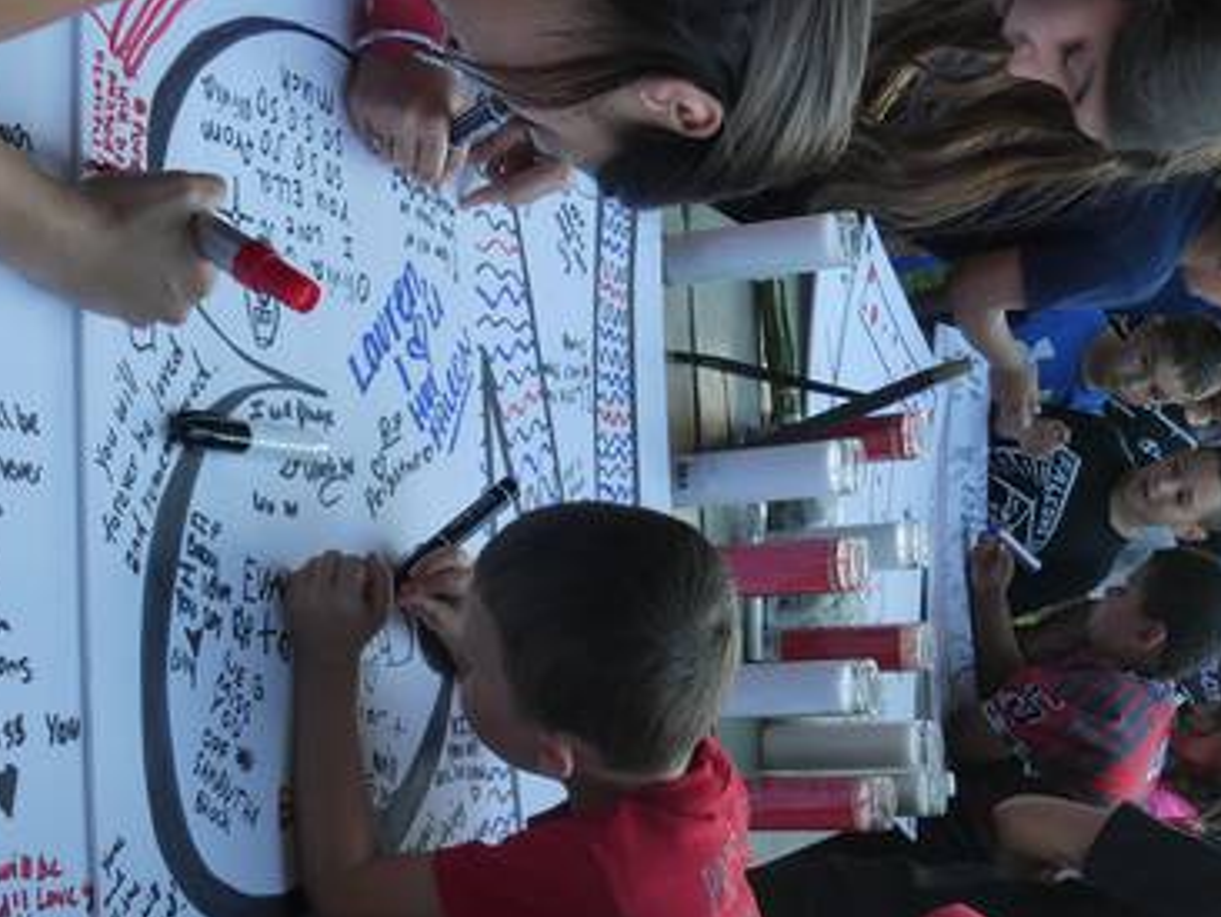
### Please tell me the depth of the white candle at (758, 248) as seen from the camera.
By my estimate, the white candle at (758, 248) is 5.5 feet from the camera.

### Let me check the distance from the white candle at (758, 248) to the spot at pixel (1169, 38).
The spot at pixel (1169, 38) lies at a distance from the white candle at (758, 248) of about 2.1 feet.

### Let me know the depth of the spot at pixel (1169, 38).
The camera is separated from the spot at pixel (1169, 38) by 3.4 feet.

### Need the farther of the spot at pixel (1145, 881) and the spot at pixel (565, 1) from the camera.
Of the spot at pixel (1145, 881) and the spot at pixel (565, 1), the one sitting further away is the spot at pixel (1145, 881).

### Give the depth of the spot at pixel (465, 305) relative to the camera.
The camera sees the spot at pixel (465, 305) at a depth of 4.4 feet.

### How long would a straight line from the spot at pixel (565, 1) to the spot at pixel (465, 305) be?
The straight-line distance between the spot at pixel (565, 1) and the spot at pixel (465, 305) is 1.7 feet.

